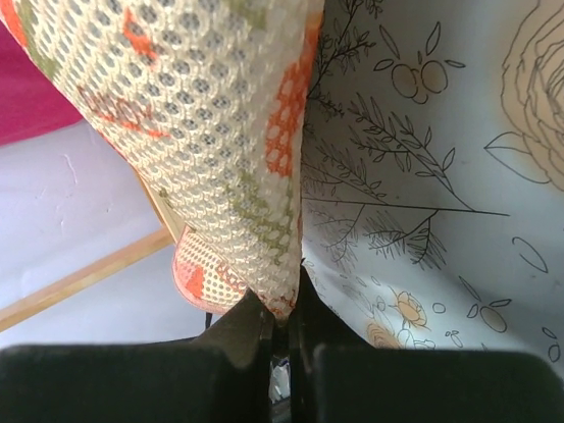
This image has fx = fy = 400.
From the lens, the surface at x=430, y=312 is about 0.152 m away.
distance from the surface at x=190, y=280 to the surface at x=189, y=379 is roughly 0.138 m
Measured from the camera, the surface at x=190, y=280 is 0.166 m away.
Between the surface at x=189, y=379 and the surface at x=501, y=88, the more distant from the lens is the surface at x=501, y=88.
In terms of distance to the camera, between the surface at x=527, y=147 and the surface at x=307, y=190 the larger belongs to the surface at x=307, y=190.
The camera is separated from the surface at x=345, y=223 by 0.180 m.
